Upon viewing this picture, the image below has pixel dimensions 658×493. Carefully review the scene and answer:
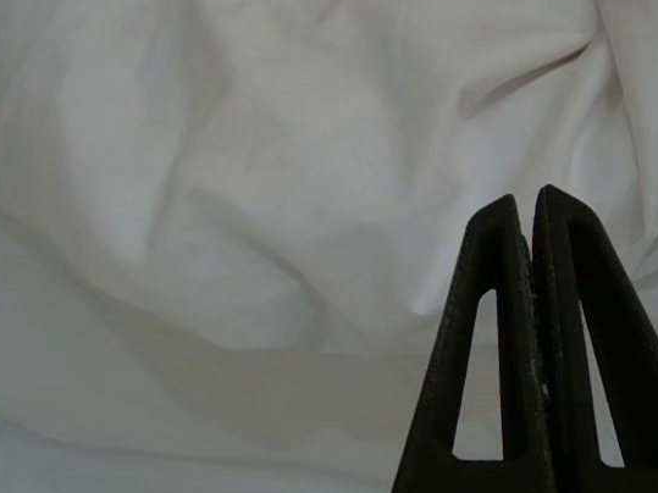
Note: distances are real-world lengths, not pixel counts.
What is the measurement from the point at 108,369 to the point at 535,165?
0.335 metres

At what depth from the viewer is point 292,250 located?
11.01 inches

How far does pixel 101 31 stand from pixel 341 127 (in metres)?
0.112

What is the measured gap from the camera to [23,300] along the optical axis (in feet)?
1.648

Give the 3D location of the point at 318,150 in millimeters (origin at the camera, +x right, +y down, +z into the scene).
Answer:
(-3, -33, 283)

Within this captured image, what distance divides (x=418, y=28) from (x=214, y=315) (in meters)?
0.131

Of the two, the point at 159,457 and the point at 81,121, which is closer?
the point at 81,121

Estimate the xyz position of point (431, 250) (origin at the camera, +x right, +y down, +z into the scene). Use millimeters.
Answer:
(36, 2, 272)

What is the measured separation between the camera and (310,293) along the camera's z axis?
0.951 ft

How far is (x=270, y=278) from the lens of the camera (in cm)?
28.9

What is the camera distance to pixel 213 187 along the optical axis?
0.289 m

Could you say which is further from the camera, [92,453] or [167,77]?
[92,453]

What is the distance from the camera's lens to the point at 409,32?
0.302 meters

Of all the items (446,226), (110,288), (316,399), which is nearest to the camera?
(446,226)

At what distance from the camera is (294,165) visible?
11.13 inches

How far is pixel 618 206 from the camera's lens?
271mm

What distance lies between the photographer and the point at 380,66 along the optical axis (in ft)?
0.982

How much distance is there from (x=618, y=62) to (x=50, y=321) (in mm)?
367

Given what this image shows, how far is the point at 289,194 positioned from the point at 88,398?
0.316 meters

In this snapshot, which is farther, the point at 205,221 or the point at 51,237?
the point at 51,237

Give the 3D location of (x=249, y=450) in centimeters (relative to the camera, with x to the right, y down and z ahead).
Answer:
(-5.0, 13.4, 53.6)

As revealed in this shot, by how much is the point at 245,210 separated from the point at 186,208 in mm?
24

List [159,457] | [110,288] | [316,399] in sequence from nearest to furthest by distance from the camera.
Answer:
[110,288] → [316,399] → [159,457]
